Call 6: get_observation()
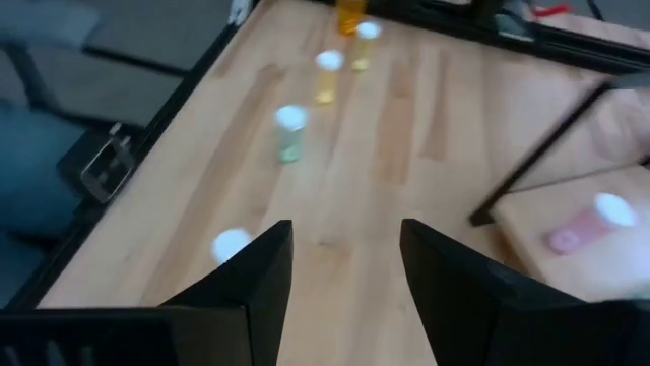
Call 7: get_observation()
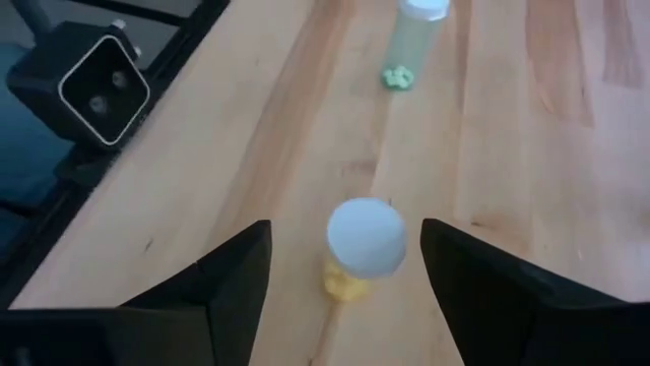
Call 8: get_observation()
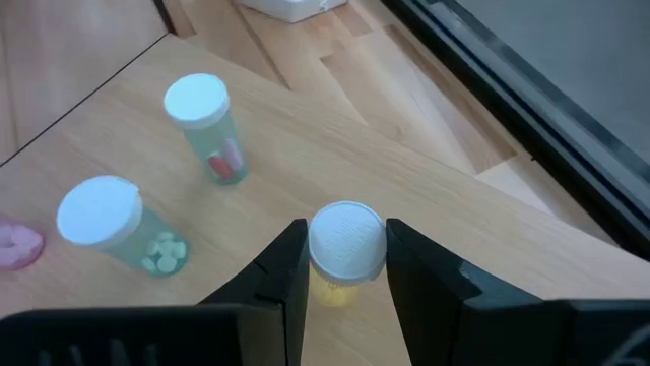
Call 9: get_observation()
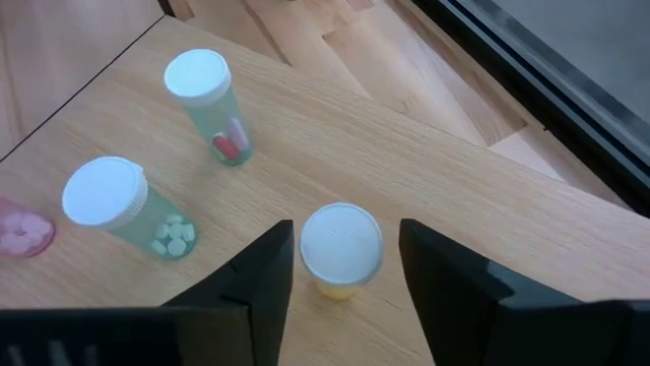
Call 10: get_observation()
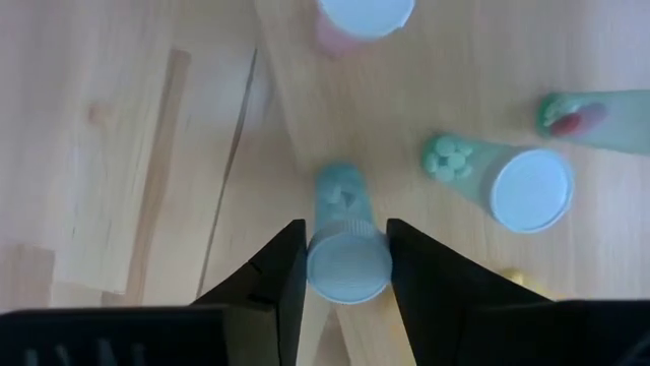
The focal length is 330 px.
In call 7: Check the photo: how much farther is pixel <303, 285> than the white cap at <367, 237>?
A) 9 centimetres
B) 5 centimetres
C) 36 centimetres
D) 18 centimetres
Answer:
B
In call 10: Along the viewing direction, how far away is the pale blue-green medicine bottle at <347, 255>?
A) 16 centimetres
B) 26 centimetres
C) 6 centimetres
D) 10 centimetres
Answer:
D
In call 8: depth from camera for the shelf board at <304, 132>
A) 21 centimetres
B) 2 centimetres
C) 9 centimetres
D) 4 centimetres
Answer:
A
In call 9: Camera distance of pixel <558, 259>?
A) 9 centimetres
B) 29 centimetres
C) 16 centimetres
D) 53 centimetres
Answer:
C
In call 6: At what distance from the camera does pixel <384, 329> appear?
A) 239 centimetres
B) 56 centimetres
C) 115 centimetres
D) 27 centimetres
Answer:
D
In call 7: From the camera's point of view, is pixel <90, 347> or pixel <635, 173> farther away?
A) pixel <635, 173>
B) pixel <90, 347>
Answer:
A
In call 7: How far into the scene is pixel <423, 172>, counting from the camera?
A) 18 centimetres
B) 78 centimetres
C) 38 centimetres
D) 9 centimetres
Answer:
A
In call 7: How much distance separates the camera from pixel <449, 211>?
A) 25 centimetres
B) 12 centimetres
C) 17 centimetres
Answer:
C
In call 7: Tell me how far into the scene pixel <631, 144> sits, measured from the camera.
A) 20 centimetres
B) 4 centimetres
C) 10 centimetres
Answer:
A
